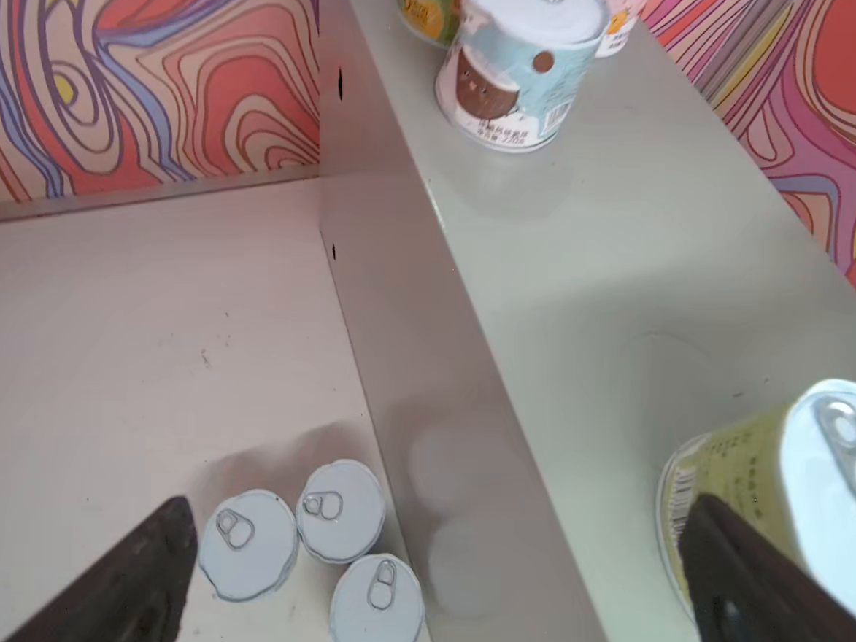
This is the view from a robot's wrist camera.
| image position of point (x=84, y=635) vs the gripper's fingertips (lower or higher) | lower |
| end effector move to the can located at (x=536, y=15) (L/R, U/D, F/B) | 5 cm right; 8 cm up; 18 cm forward |
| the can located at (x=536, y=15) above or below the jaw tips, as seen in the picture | above |
